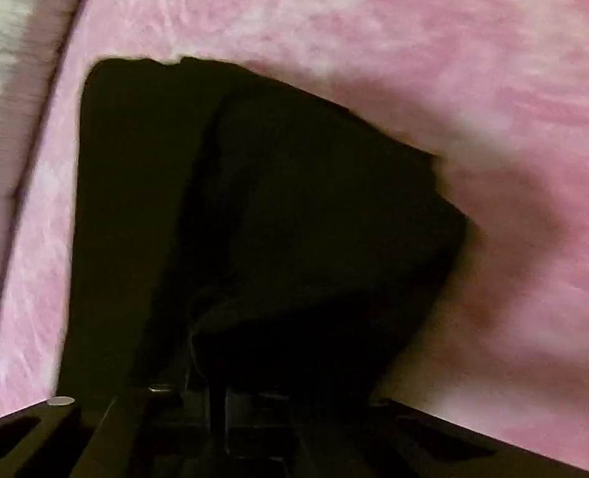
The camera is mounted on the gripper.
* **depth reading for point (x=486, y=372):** 14.7 cm
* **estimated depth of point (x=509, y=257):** 14.7 cm
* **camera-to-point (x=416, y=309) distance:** 15.0 cm
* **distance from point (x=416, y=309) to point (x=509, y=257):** 3.7 cm
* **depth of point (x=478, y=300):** 15.3 cm
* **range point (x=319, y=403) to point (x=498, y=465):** 3.9 cm
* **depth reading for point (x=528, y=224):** 14.3 cm
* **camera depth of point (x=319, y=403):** 9.0 cm
